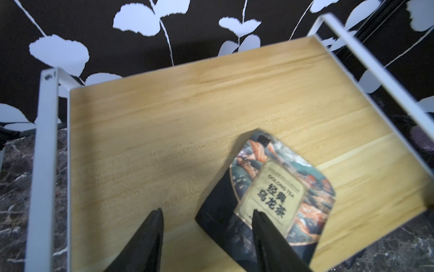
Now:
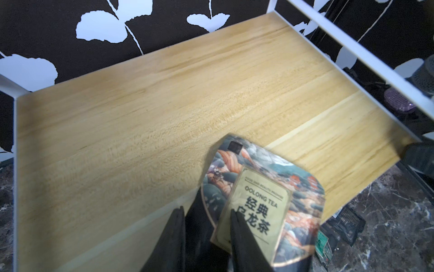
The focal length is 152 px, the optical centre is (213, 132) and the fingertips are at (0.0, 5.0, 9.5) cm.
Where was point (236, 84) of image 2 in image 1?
[273, 107]
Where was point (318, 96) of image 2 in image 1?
[352, 131]
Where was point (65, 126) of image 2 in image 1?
[114, 125]
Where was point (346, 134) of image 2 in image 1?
[376, 175]
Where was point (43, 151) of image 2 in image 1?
[93, 146]
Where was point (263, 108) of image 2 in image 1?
[297, 136]
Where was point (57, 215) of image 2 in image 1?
[105, 209]
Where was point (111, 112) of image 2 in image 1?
[155, 117]
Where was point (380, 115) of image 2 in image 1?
[412, 160]
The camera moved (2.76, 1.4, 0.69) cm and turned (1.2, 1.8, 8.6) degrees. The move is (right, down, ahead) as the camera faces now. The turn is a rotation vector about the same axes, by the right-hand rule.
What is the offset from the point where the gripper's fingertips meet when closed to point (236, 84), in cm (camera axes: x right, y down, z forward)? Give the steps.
Same point in image 1: (273, 107)
Lens distortion: small
Without the rotation = (273, 107) rotated by (-1.2, -1.8, -8.6) degrees = (263, 102)
Shift in x = 263 - 236 = 27 px
Pixels from centre = 263 - 213 = 50 px
Depth = (focal length * move right - pixels from centre * move ahead) / shift = (152 * 2.76 - 50 * 0.69) / 27 = (419.52 - 34.5) / 27 = 385.02 / 27 = 14.3 cm
Right of the camera: about 2.2 cm
Down from the camera: about -4.1 cm
From the fingertips = (right, down, depth) - fingertips = (2.2, -4.1, 14.3) - (0.0, 5.0, 9.5) = (2.2, -9.1, 4.8) cm
Between the fingers? no
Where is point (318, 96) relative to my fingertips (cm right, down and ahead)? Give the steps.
Same point in image 1: (352, 131)
Lens distortion: small
Without the rotation = (352, 131) rotated by (-1.2, -1.8, -8.6) degrees = (342, 114)
Shift in x = 342 - 318 = 24 px
Pixels from centre = 342 - 213 = 129 px
Depth = (focal length * move right - pixels from centre * move ahead) / shift = (152 * 2.76 - 129 * 0.69) / 24 = (419.52 - 89.01) / 24 = 330.51 / 24 = 13.8 cm
Right of the camera: about 9.6 cm
Down from the camera: about -3.0 cm
From the fingertips = (right, down, depth) - fingertips = (9.6, -3.0, 13.8) - (0.0, 5.0, 9.5) = (9.6, -8.0, 4.3) cm
Between the fingers? no
